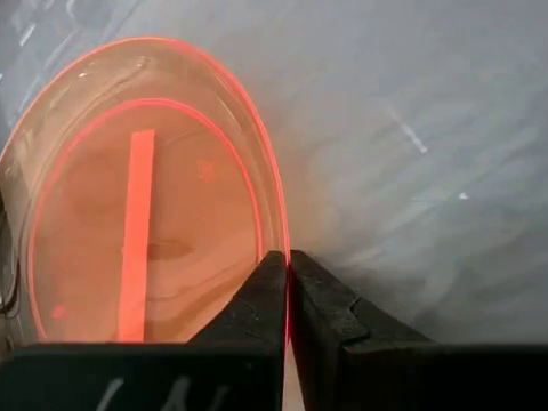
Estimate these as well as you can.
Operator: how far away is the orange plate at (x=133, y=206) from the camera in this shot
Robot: 146 mm
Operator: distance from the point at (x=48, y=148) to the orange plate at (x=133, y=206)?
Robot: 68 mm
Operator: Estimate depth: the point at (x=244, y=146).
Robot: 126 mm
